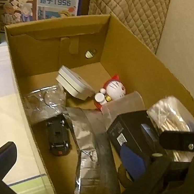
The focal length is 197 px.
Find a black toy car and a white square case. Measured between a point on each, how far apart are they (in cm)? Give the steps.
Black toy car: at (59, 137), depth ≈ 30.3 cm
White square case: at (74, 85), depth ≈ 33.4 cm
Gap in the image plane ≈ 8.7 cm
Depth gap = 33.4 - 30.3 = 3.1 cm
Distance = sqrt(gap in the image plane^2 + depth gap^2) = sqrt(8.7^2 + 3.1^2) = 9.2 cm
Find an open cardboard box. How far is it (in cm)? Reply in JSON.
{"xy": [141, 48], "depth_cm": 31.4}
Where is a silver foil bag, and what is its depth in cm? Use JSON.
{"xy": [88, 140], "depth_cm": 26.5}
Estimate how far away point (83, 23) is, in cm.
35.5
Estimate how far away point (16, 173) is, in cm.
27.7
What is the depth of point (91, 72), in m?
0.44
